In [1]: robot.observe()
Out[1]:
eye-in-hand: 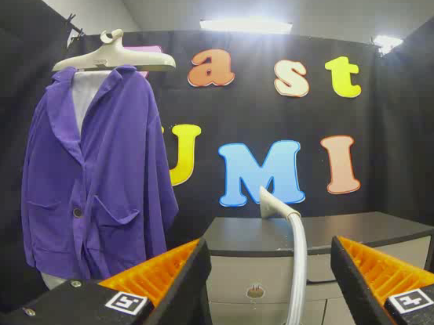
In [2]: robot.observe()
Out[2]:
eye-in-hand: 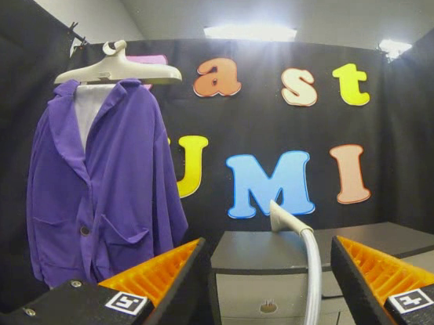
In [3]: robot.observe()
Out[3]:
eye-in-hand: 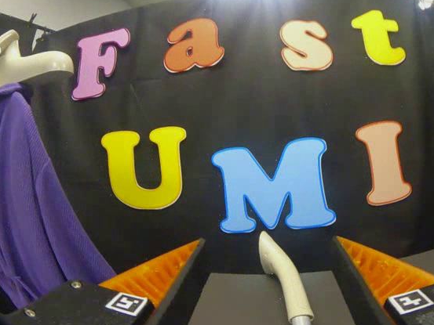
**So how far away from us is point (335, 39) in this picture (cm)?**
It's roughly 71.3 centimeters from the lens.

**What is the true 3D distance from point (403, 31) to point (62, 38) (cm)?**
Around 151.5 centimeters, point to point.

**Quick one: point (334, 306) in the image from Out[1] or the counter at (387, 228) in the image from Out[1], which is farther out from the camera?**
I think the counter at (387, 228) in the image from Out[1].

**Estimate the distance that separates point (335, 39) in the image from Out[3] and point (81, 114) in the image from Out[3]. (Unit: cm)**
Somewhere around 99.0 centimeters.

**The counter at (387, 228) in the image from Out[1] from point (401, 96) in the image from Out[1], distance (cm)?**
About 81.3 centimeters.

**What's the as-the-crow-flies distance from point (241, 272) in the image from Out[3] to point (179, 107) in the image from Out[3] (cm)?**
64.2 centimeters

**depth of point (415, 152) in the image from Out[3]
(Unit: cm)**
Looks like 64.7 centimeters.

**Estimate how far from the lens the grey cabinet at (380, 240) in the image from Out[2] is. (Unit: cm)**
Maybe 51.8 centimeters.

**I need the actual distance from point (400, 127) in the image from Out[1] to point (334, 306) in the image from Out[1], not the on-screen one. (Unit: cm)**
Straight line: 94.6 centimeters.

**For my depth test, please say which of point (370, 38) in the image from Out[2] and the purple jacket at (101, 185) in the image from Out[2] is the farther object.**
My answer is point (370, 38) in the image from Out[2].

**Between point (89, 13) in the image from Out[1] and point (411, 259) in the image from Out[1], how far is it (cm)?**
About 315.7 centimeters, straight-line.

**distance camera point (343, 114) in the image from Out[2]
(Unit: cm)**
Point (343, 114) in the image from Out[2] sits about 106.8 centimeters away.

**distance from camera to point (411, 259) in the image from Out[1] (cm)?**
It's roughly 41.1 centimeters from the lens.

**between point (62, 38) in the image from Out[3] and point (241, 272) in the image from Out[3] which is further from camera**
That's point (62, 38) in the image from Out[3].

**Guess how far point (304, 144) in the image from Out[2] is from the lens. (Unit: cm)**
The camera is 105.6 centimeters from point (304, 144) in the image from Out[2].

